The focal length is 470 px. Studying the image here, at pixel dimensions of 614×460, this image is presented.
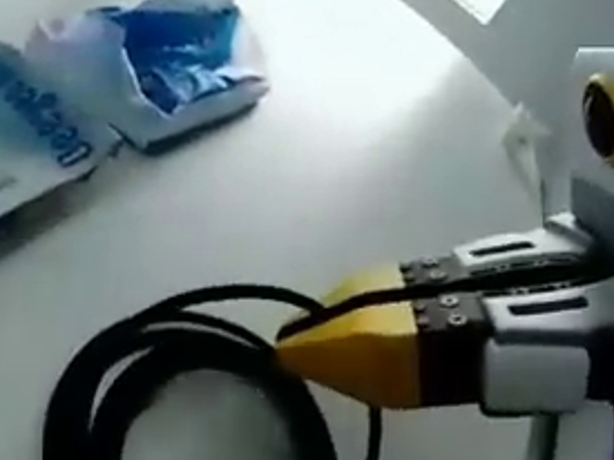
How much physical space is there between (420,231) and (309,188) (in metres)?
0.089

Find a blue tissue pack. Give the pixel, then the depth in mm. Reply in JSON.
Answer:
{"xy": [164, 68], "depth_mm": 231}

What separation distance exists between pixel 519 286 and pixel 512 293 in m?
0.015

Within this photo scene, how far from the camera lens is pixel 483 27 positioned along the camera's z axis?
1796mm

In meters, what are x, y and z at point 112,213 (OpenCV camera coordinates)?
(-0.079, -0.008, 0.183)

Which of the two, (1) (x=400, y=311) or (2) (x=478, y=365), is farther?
(1) (x=400, y=311)

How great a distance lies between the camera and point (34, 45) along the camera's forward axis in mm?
219

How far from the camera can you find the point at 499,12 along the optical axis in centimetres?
173.4

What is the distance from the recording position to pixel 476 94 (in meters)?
0.764

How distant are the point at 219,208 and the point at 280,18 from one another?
0.288 meters

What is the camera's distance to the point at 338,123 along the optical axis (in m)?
0.338

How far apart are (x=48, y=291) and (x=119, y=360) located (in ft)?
0.122

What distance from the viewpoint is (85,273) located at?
0.160 meters

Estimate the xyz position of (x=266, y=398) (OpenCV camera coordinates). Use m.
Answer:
(-0.014, 0.063, 0.170)

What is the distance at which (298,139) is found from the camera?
0.963 ft

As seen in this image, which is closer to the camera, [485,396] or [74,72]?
[485,396]

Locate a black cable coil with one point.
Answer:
(190, 407)

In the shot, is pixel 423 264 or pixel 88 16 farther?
pixel 88 16

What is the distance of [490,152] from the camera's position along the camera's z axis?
0.552 m
